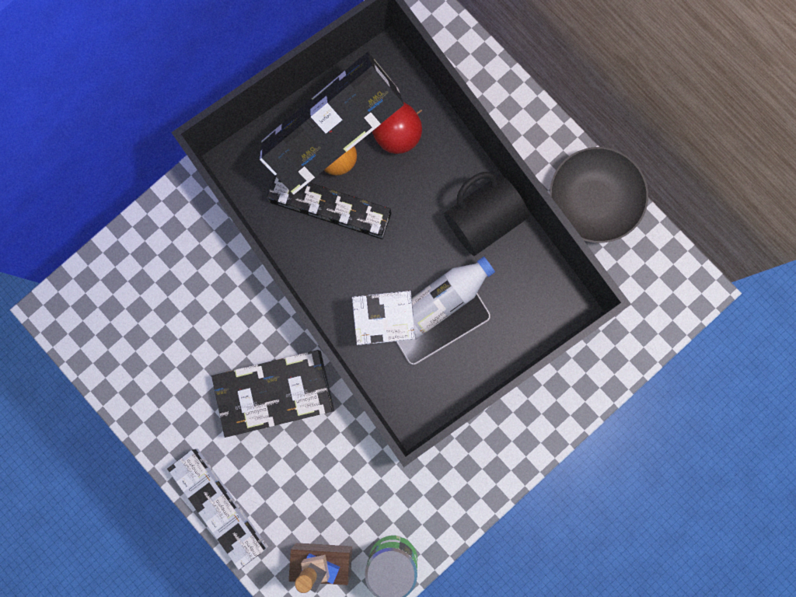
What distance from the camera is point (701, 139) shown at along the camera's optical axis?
122.5 centimetres

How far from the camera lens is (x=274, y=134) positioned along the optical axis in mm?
1237

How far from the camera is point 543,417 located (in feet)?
4.233

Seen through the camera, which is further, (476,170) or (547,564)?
(547,564)

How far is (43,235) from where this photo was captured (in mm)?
1483

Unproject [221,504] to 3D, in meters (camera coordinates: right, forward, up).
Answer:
(-0.266, 1.252, -0.311)

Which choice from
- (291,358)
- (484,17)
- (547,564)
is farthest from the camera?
(547,564)

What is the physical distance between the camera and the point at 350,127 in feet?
3.900

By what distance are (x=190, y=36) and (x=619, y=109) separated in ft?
2.320

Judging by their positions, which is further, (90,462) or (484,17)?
(90,462)

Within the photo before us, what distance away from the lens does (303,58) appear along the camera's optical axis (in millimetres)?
1268

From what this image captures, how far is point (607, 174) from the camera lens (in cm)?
132.4

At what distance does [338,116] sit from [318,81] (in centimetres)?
20.9

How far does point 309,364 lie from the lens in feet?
4.172

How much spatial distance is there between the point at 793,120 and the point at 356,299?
62.3 cm

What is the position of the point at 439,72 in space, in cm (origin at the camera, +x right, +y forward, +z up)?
(6.4, 128.2, 35.0)

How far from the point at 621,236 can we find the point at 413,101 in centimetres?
39.8
